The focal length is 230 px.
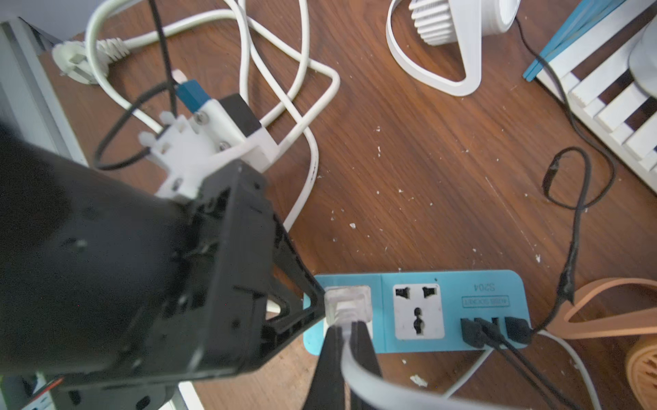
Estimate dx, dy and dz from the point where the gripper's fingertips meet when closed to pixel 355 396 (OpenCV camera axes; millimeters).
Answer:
(5, -3, -34)

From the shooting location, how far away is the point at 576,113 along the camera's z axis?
22.0 centimetres

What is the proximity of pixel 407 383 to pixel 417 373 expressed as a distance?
0.011 meters

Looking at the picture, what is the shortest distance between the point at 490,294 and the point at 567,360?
9.9 cm

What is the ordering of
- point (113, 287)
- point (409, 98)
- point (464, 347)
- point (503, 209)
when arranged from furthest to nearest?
point (409, 98) > point (503, 209) > point (464, 347) > point (113, 287)

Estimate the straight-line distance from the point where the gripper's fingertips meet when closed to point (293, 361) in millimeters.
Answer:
109

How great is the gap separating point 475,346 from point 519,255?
0.100m

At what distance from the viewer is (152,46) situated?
0.250m

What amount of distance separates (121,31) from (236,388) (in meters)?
0.358

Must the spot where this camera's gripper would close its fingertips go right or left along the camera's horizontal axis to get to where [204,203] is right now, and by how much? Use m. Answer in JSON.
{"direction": "left", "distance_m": 0.050}

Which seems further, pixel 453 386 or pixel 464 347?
pixel 453 386

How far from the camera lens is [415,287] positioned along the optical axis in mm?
159

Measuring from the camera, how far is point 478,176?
21.4cm

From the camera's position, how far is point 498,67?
9.54 inches

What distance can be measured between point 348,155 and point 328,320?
0.476ft

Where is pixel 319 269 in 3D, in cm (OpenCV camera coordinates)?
(-1.2, 4.9, 19.5)

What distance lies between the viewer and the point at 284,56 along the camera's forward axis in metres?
0.245

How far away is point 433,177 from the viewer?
213mm

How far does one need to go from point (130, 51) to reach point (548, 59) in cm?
42.6

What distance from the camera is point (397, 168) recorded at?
0.216 meters

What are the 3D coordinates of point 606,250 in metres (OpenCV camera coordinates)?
(0.237, 0.036, 0.199)

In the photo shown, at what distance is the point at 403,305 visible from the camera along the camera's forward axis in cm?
15.6

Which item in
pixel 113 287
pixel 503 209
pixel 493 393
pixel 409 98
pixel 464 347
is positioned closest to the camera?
pixel 113 287

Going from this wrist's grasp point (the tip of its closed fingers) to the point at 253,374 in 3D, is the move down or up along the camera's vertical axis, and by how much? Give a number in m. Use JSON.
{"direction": "down", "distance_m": 0.070}

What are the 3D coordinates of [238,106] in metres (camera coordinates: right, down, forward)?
(-0.055, -0.055, 0.134)

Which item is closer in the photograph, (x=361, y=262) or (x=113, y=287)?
(x=113, y=287)

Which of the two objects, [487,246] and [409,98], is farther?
[409,98]
